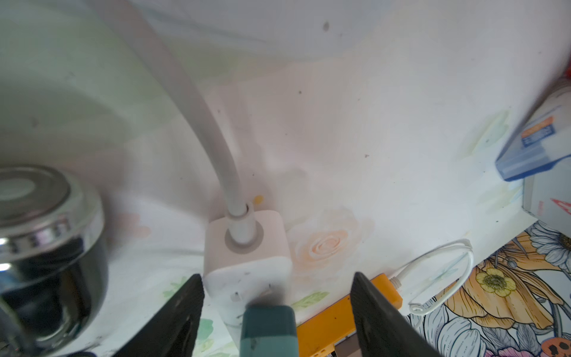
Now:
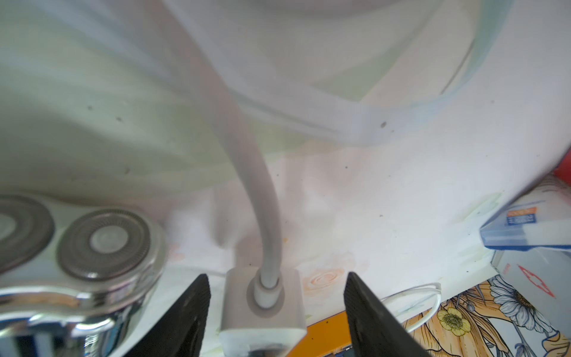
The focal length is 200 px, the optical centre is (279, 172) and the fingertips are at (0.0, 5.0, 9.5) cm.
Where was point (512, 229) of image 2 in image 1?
[530, 150]
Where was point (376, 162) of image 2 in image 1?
[335, 83]
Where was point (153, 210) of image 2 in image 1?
[86, 172]
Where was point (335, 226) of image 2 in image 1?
[315, 179]
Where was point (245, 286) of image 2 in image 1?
[222, 235]
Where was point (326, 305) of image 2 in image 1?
[340, 278]
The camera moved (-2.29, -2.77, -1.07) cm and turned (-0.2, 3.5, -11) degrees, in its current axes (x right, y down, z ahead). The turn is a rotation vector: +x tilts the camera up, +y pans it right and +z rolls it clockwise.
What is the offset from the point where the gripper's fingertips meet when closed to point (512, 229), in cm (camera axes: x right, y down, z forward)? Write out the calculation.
In image 1: (530, 150)
Lens distortion: small, but non-square pixels can throw off triangulation
Estimated depth ≈ 18.1 cm
Right of the camera ≈ 21.1 cm
Down from the camera ≈ 4.8 cm
From the fingertips = (right, down, depth) − fingertips = (21.1, 4.8, 18.1) − (0.0, 5.0, 9.5) = (21.1, -0.2, 8.6) cm
Would the fingertips close on that exact spot? no
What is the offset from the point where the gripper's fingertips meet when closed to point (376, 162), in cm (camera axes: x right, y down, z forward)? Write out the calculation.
In image 1: (335, 83)
Lens distortion: small
Corrected for the turn = (335, 83) rotated by (0.2, -3.5, 11) degrees = (338, 95)
Parallax in y = 95 − 162 = -67 px
Pixels from centre = 95 − 172 = -77 px
Depth = (focal length × move down − pixels from centre × move ahead) / parallax = (200 × (-2.77) − (-77) × (-1.07)) / (-67) = (-554 − 82.39) / (-67) = -636.39 / (-67) = 9.5 cm
Right of the camera = (x − centre x) × depth / focal length = (376 − 279) × 9.5 / 200 = 4.6 cm
Down from the camera = (y − centre y) × depth / focal length = (162 − 172) × 9.5 / 200 = -0.5 cm
From the fingertips = (right, down, depth) − fingertips = (4.6, -0.5, 9.5) − (0.0, 5.0, 9.5) = (4.6, -5.5, 0.0) cm
Would the fingertips close on that exact spot? no
